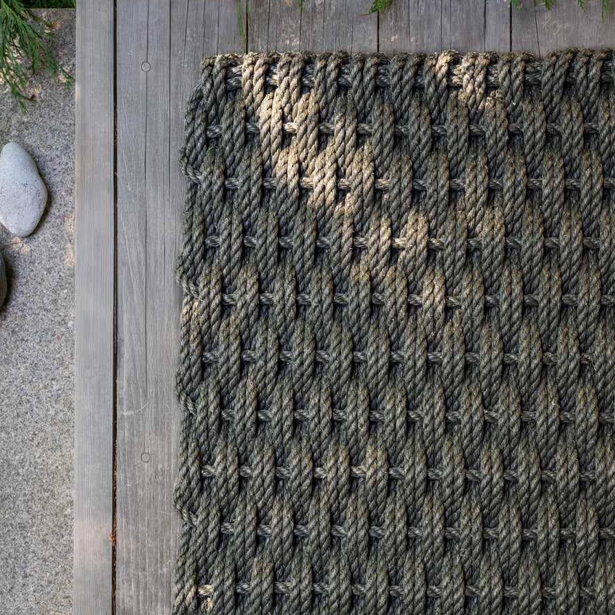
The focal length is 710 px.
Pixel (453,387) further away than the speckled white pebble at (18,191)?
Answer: No.
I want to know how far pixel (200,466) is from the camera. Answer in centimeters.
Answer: About 66.3 cm.
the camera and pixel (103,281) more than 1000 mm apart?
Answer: No.
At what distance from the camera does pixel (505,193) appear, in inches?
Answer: About 26.2 in.
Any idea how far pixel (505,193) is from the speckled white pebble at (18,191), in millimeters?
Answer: About 521 mm.
